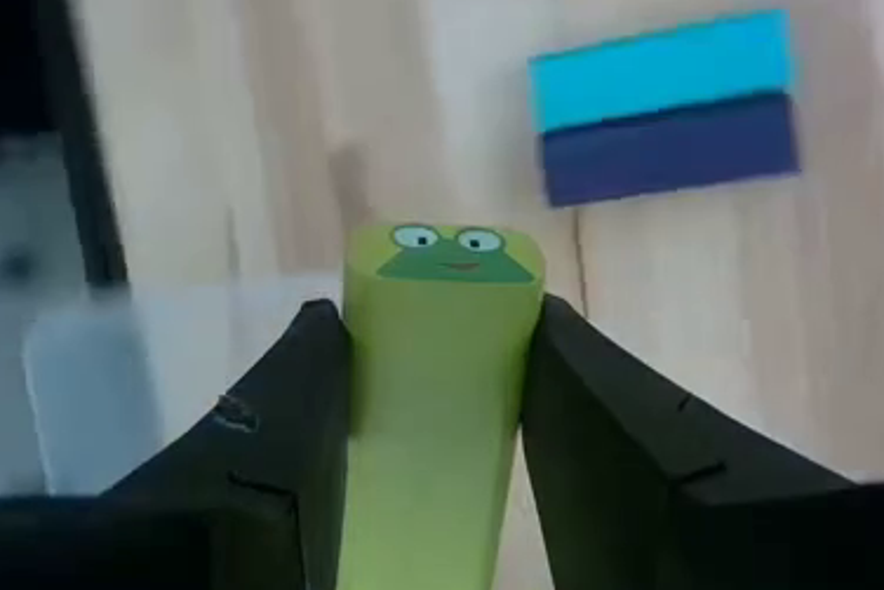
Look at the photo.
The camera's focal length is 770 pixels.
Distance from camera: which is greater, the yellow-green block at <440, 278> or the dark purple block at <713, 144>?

dark purple block

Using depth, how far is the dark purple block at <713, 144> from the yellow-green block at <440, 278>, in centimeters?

17.1

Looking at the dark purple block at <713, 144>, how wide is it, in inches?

0.9

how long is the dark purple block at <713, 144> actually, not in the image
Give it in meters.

0.073

